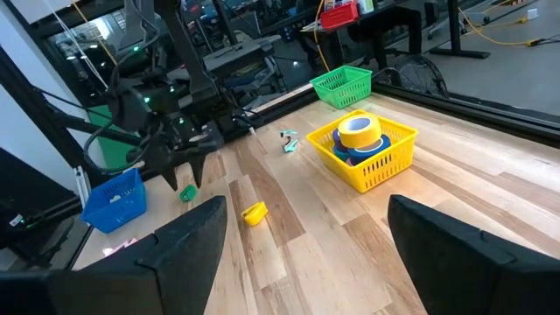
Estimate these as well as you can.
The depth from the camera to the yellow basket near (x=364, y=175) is 0.38 metres.
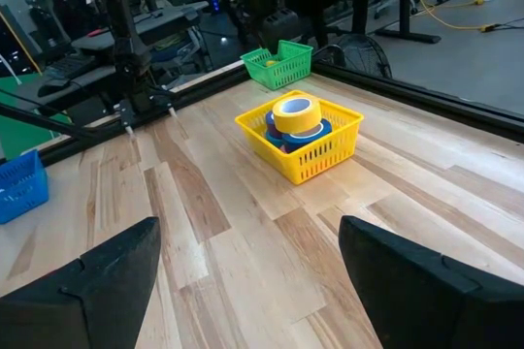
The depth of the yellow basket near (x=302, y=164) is 0.37 metres.
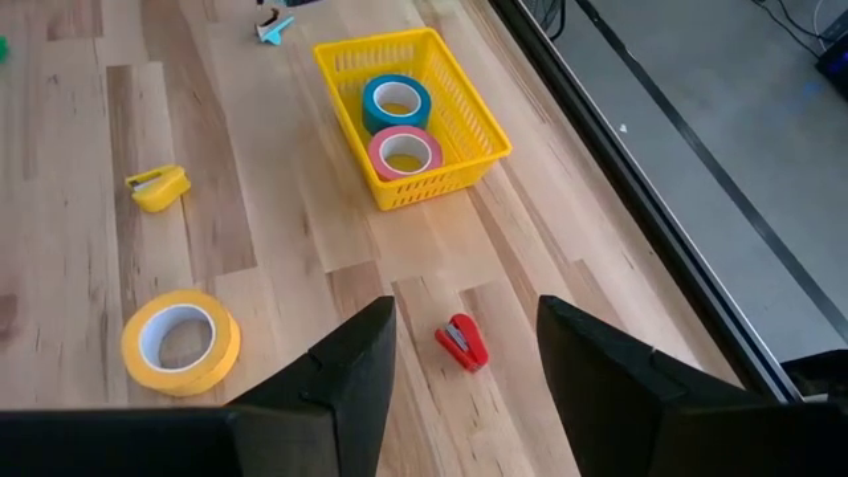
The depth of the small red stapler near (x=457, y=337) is 0.30 metres.
